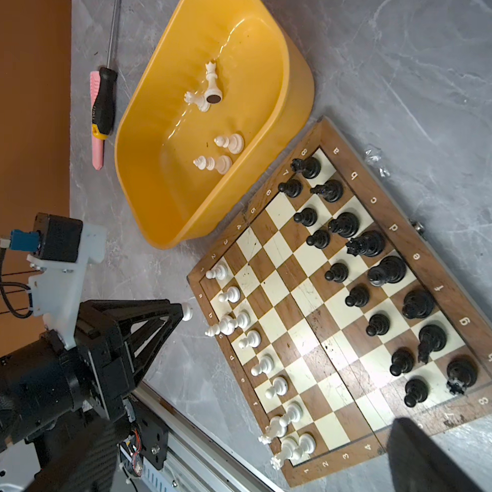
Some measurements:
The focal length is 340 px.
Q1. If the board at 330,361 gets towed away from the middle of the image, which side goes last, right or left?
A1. left

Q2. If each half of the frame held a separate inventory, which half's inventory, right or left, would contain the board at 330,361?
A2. right

